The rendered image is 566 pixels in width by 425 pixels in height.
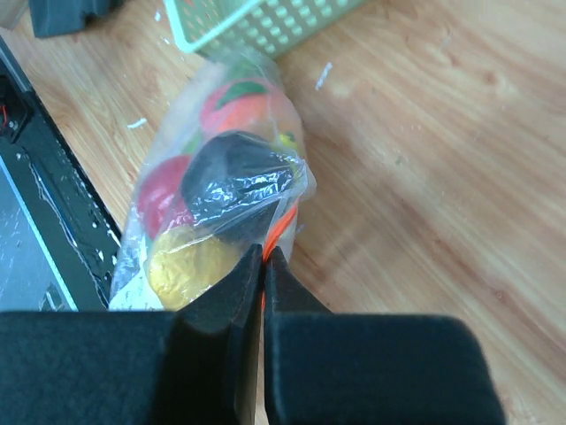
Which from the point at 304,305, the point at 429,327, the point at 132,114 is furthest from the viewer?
the point at 132,114

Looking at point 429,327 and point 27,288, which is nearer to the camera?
point 429,327

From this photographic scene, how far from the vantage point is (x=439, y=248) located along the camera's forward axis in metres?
0.265

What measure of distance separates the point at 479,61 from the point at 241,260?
0.826ft

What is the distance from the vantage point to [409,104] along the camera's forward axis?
0.282 metres

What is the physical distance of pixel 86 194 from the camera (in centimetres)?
47.1

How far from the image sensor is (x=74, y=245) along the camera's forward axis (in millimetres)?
471

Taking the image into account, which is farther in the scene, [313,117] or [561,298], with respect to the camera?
[313,117]

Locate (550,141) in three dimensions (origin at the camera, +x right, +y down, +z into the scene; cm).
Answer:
(18.8, -4.8, 23.7)

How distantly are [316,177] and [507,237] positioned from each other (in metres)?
0.156

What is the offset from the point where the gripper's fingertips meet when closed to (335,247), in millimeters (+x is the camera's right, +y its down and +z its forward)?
(55, 13, 154)

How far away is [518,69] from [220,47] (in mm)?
233

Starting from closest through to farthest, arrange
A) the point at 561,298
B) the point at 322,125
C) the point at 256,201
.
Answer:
1. the point at 256,201
2. the point at 561,298
3. the point at 322,125

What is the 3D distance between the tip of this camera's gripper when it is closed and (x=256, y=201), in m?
0.037

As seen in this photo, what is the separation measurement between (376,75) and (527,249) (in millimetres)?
179

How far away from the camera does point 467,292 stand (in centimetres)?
25.4

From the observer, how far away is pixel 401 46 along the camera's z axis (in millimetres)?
288

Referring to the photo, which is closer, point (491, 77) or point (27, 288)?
point (491, 77)

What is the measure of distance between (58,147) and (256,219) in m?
0.473

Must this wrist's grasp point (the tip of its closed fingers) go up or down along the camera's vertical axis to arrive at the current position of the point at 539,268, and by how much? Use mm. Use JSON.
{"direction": "down", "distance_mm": 21}

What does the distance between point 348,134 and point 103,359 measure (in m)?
0.295

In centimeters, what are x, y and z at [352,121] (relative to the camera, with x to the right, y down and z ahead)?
(6.4, -7.8, 30.4)

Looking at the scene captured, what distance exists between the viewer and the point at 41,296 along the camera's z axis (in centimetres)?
50.1

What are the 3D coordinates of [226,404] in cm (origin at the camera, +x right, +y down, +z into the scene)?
(-0.9, 3.4, 6.0)

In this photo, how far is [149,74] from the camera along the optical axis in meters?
0.428

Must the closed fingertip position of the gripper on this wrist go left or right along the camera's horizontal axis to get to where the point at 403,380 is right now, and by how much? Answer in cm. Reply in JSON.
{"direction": "right", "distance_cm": 1.7}

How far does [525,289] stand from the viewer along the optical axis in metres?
0.238
